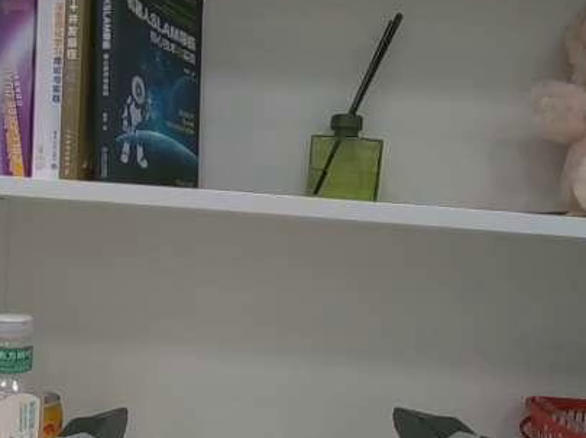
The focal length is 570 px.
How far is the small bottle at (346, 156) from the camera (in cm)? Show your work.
Physical size ≈ 8.7 cm
Edge pixels: (309, 153), (380, 159)
Apparent size = √((380 - 309)² + (159 - 153)²) = 71 px
Distance from the camera = focal length · physical size / apparent size = 570 · 8.7 / 71 = 69.8 cm
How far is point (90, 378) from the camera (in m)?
0.793
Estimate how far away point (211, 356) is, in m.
0.780
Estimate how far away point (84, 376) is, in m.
0.793
